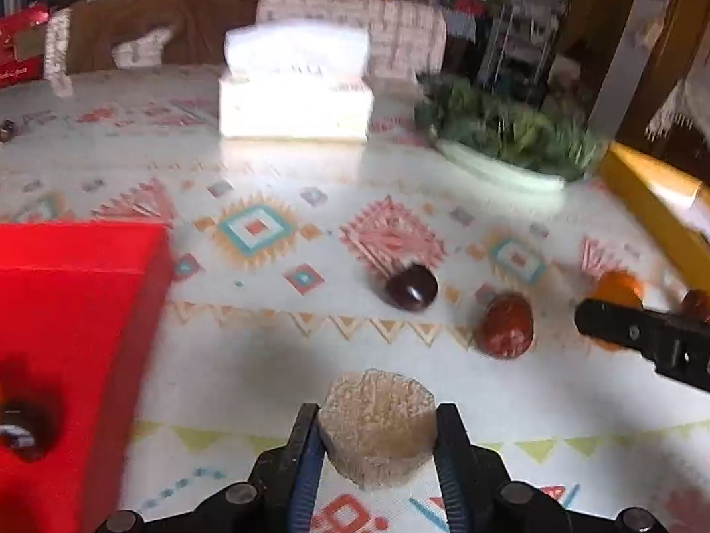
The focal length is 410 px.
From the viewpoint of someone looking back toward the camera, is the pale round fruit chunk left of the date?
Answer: no
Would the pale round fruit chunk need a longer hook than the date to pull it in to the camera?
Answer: no
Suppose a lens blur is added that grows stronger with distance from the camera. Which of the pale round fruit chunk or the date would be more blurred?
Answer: the date
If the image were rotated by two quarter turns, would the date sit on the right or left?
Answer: left
